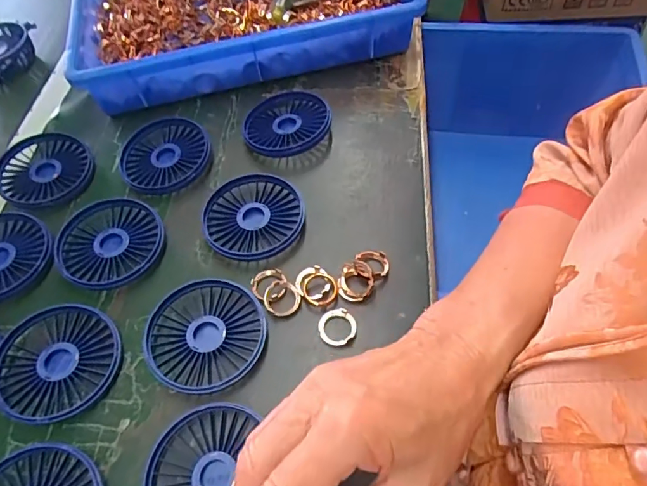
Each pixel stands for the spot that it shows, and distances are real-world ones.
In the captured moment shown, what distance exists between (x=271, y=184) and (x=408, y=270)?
0.149 m

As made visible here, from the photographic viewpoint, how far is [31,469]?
319 millimetres

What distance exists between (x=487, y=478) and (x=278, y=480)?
204mm

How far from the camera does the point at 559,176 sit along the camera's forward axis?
31.2 cm

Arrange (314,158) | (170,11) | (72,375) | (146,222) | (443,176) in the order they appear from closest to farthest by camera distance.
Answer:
(72,375), (146,222), (314,158), (170,11), (443,176)

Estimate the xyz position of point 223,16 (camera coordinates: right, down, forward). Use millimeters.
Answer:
(-119, -268, 564)

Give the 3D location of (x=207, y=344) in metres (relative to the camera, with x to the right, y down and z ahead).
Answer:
(-0.086, 0.075, 0.352)

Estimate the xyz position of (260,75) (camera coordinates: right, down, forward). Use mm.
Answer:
(-67, -178, 505)

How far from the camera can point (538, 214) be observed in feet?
0.978

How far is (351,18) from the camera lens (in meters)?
0.463

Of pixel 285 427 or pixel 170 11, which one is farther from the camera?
pixel 170 11

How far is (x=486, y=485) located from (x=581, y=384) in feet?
0.575

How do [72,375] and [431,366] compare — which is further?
[72,375]

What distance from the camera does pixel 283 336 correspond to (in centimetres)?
36.9

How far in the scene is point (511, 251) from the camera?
28.6 centimetres

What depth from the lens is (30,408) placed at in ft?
1.104

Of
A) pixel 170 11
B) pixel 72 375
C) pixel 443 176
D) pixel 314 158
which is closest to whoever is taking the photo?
pixel 72 375

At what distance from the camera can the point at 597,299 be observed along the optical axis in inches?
7.91

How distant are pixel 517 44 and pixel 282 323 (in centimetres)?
68.4

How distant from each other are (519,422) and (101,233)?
13.98 inches

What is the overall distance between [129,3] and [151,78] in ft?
0.587

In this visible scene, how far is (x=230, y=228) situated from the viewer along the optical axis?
1.341ft

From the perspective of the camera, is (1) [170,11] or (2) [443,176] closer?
(1) [170,11]
